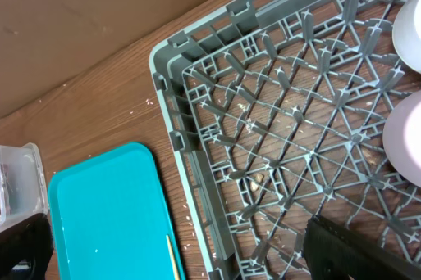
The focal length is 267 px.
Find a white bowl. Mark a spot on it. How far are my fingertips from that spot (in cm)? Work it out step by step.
Where the fingertips would meet: at (176, 228), depth ≈ 9.5 cm
White bowl: at (418, 141), depth ≈ 25.7 cm
Ahead = object depth - fingertip depth = 25.7 - 9.5 = 16.2 cm
Right of the fingertips ≈ 23.5 cm
Down from the fingertips ≈ -2.5 cm
Straight-line distance = √(ahead² + right² + down²) = √(16.2² + 23.5² + (-2.5)²) = 28.7 cm
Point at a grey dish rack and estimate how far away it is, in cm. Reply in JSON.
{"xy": [262, 132], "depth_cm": 40.7}
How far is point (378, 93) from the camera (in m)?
0.34
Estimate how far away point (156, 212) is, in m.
0.49
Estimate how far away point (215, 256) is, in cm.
36.0
